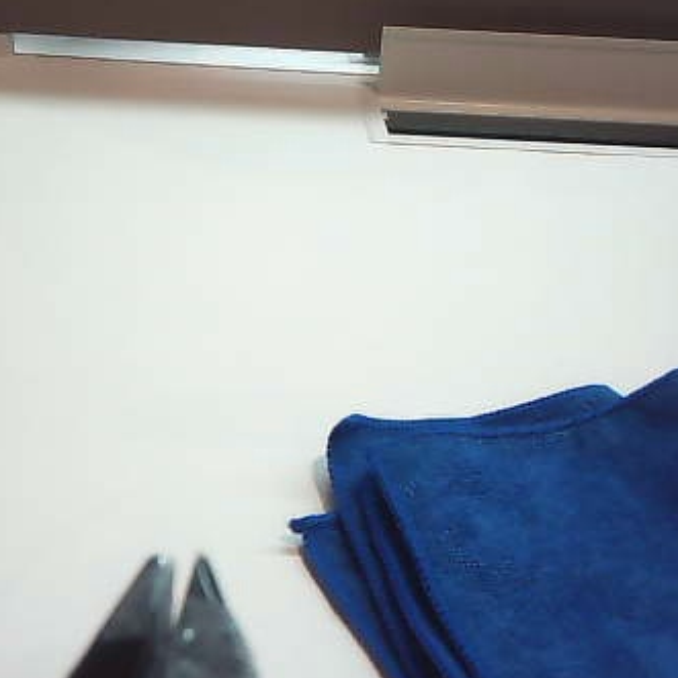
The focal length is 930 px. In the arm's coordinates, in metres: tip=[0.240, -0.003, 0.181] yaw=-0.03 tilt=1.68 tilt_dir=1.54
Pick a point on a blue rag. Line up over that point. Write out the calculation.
Blue rag: pixel (621, 549)
Spot straight below the gripper: below the image
Error right in the image ≈ 0.128 m
Error up in the image ≈ 0.169 m
Image right, in the arm's axes = (cos(yaw), sin(yaw)) = (cos(-0.03), sin(-0.03)) = (1.000, -0.030)
Image up, in the arm's axes = (-sin(yaw), cos(yaw)) = (0.030, 1.000)
Move = error right × image right + error up × image up = 0.128 × (1.000, -0.030) + 0.169 × (0.030, 1.000) = (0.133, 0.165) m
New position = tip + move = (0.240, -0.003) + (0.133, 0.165) = (0.373, 0.162) m
Distance to move = √(0.133² + 0.165²) = 0.212 m
Lined up before the move (within 0.02 m)? 0.212 ≥ 0.02, so no
